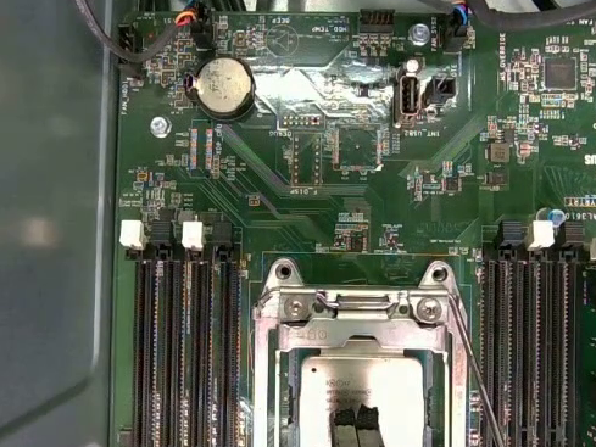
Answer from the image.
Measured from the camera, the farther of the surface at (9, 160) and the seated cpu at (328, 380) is the seated cpu at (328, 380).
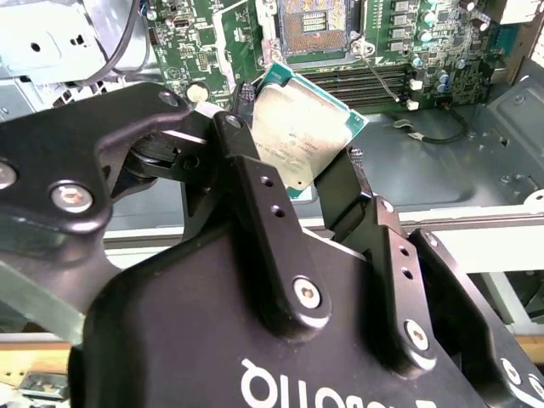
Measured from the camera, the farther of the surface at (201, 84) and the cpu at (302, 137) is the surface at (201, 84).
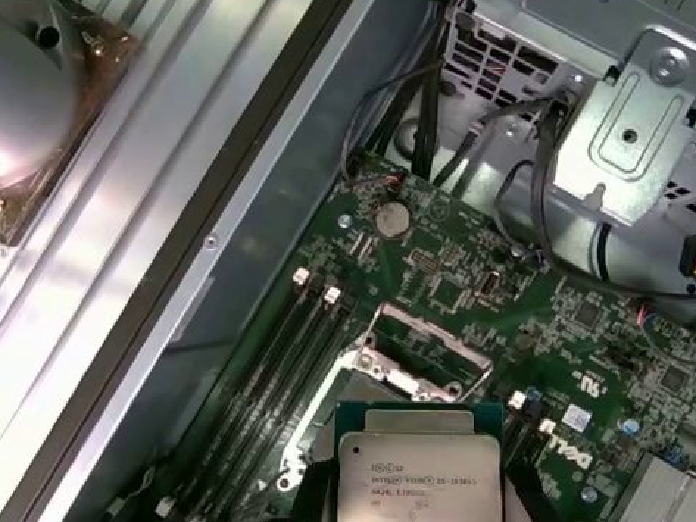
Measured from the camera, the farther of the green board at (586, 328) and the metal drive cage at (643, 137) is the green board.
